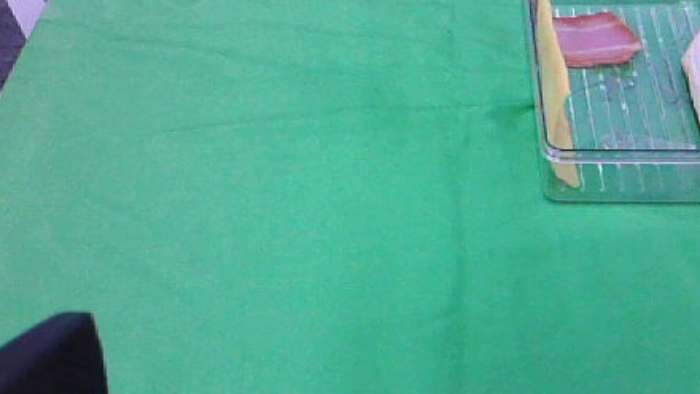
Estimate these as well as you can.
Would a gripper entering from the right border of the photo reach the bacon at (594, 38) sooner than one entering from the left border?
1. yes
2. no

1

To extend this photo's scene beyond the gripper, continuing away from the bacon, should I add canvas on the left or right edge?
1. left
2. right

1

